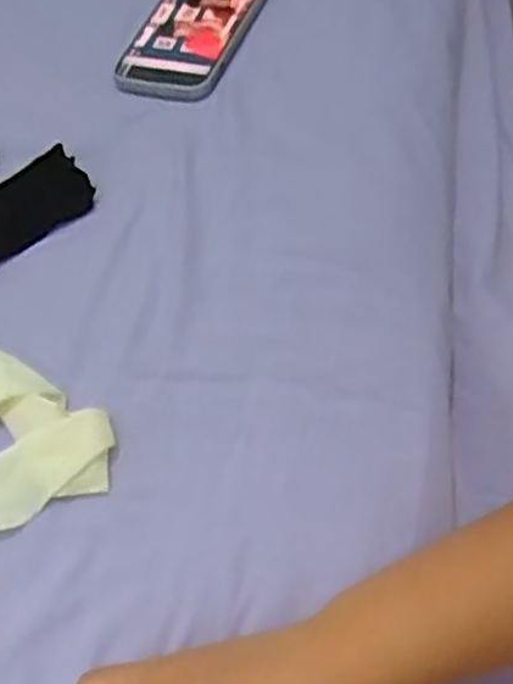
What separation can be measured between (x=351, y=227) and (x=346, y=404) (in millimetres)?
118

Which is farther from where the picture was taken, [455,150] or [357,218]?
[455,150]

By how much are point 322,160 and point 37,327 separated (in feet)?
0.679

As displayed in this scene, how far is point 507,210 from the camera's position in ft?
1.927

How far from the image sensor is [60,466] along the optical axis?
1.323 ft

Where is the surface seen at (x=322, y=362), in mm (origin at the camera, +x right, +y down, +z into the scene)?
(37, 12, 436)

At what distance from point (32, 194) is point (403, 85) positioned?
0.264 meters

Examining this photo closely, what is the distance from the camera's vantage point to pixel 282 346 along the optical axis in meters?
0.441

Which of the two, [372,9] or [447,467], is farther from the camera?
[372,9]

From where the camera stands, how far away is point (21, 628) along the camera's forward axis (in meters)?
0.368

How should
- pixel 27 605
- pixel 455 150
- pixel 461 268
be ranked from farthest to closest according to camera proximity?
pixel 455 150, pixel 461 268, pixel 27 605

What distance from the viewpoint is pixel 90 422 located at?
415mm

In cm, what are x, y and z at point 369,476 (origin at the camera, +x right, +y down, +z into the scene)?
(6.0, 7.2, 40.9)

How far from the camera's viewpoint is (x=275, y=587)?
375 millimetres

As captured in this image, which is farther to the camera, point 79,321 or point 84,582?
point 79,321

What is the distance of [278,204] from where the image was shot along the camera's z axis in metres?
0.489

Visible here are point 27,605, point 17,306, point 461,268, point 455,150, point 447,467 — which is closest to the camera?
point 27,605

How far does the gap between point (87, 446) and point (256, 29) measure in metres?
0.365

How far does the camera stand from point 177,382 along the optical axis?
43.3cm

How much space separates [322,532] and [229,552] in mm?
49

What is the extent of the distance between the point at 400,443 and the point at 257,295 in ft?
0.392

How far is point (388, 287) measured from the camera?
0.472 metres

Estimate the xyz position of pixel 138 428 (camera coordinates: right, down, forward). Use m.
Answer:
(-0.065, 0.048, 0.418)
